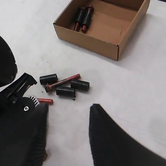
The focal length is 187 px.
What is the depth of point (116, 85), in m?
0.348
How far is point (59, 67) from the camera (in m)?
0.389
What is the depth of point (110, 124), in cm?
9.4
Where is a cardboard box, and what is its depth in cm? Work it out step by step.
Pixel: (134, 22)
Opposite edges: (69, 2), (136, 28)
Apparent size = √((136 - 69)² + (28 - 2)²) = 72 px
Physical size ≈ 14.9 cm
Depth = focal length · physical size / apparent size = 187 · 14.9 / 72 = 38.7 cm
